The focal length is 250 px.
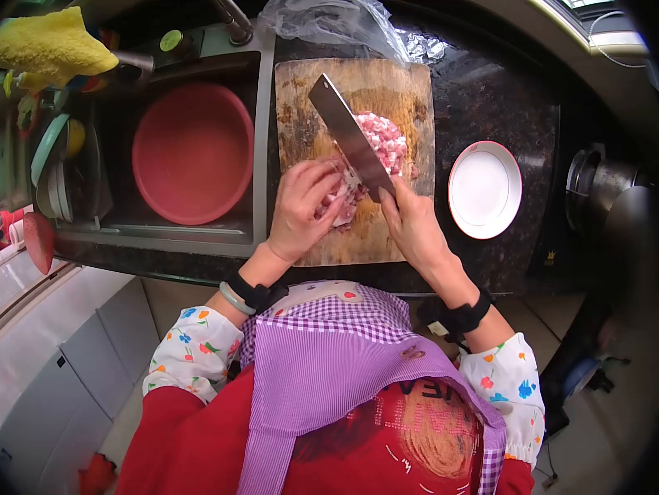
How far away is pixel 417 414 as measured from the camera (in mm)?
160

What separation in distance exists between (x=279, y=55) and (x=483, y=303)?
1.527ft

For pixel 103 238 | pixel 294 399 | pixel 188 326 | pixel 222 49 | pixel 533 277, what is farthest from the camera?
pixel 533 277

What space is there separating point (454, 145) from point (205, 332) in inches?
19.09

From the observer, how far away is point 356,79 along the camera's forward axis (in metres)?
0.324

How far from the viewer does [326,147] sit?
365 millimetres

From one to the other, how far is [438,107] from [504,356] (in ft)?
1.284

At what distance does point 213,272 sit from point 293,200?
0.828 feet

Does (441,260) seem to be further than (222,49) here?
No

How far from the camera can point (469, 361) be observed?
0.265 metres

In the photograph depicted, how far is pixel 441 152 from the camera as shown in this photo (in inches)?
15.18

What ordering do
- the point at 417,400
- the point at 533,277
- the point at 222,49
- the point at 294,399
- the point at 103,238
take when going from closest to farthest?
the point at 294,399
the point at 417,400
the point at 222,49
the point at 103,238
the point at 533,277

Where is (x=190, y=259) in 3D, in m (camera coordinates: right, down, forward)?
(-0.274, 0.025, 0.445)

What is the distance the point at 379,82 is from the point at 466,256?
364 mm

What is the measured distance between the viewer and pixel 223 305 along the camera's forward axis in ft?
1.017

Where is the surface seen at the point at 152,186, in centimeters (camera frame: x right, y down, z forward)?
(-42.0, -14.6, 47.9)

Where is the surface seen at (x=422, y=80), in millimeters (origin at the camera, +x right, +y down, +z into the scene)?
(154, -267, 322)

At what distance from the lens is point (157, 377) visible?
207 mm

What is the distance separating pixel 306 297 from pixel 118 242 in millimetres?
459

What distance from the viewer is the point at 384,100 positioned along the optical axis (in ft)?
1.105

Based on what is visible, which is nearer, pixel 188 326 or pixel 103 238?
pixel 188 326

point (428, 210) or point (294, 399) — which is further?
point (428, 210)

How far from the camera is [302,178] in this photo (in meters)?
0.319
